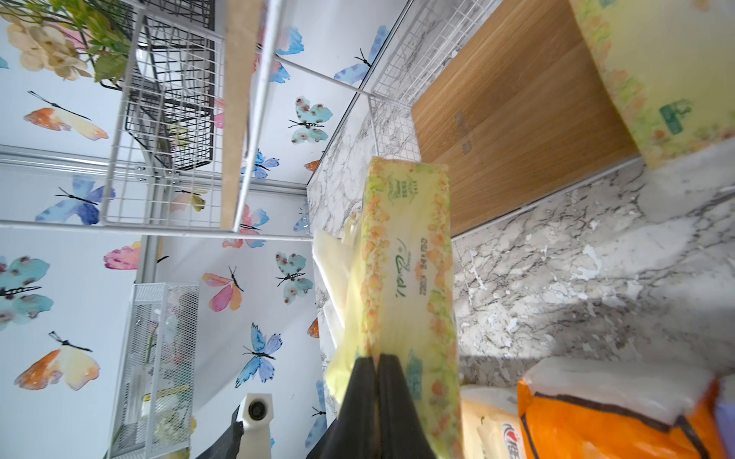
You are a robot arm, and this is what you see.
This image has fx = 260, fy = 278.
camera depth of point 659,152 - 13.6 centimeters
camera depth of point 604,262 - 19.4 centimeters
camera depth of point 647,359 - 17.4 centimeters
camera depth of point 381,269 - 10.1 centimeters
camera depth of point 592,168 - 19.2 centimeters
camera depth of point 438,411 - 8.7 centimeters
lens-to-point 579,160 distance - 20.0 centimeters
